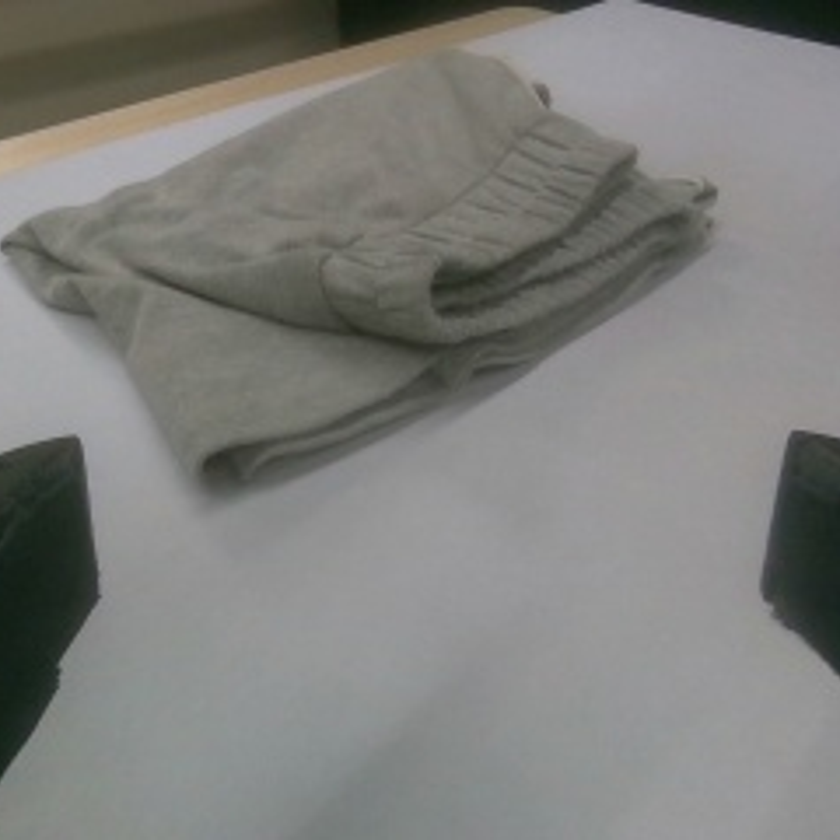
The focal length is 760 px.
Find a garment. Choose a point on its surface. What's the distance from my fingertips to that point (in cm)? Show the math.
Where the fingertips would meet: at (419, 470), depth ≈ 11.4 cm
Garment: at (365, 264), depth ≈ 22.7 cm
Ahead = object depth - fingertip depth = 22.7 - 11.4 = 11.3 cm
Right of the fingertips ≈ -0.6 cm
Down from the fingertips ≈ -5.4 cm
Distance = √(ahead² + right² + down²) = √(11.3² + (-0.6)² + (-5.4)²) = 12.5 cm
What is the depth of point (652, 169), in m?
0.362
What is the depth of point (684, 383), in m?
0.244
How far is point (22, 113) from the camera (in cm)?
138.6
